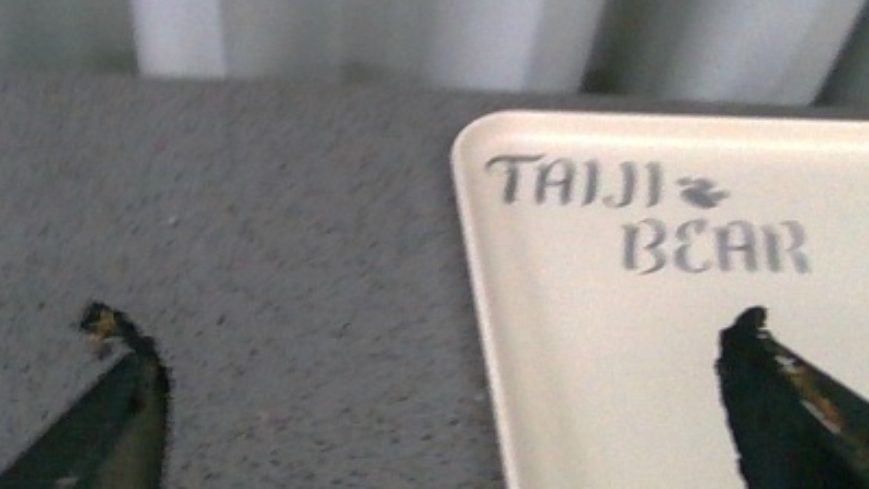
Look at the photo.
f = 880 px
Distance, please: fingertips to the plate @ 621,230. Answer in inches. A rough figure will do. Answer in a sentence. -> The separation between the fingertips and the plate @ 621,230 measures 12 inches.
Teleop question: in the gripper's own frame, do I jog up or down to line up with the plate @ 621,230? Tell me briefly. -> It's down in the gripper's frame.
